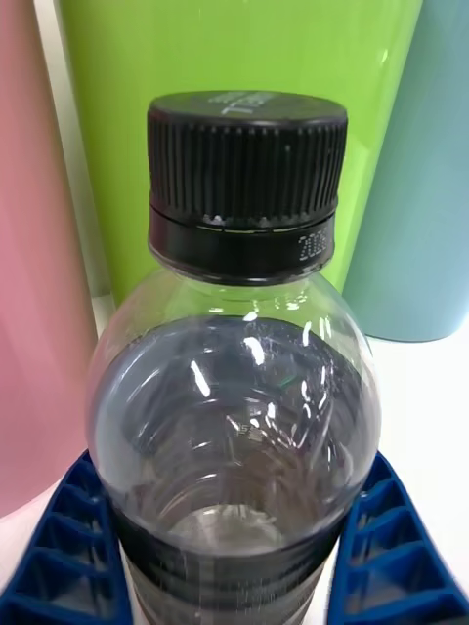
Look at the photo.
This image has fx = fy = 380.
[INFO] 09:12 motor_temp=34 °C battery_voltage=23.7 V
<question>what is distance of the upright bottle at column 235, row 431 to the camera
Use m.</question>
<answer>Roughly 0.075 m.</answer>
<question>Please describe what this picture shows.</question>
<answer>A clear bottle with a black cap stands between two blue gripper fingers, with smooth pink, green and pale blue objects behind it on a white surface.</answer>
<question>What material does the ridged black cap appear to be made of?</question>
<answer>Plastic.</answer>
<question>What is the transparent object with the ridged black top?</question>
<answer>A capped bottle.</answer>
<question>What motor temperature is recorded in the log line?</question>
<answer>The recorded motor temperature is 34 °C.</answer>
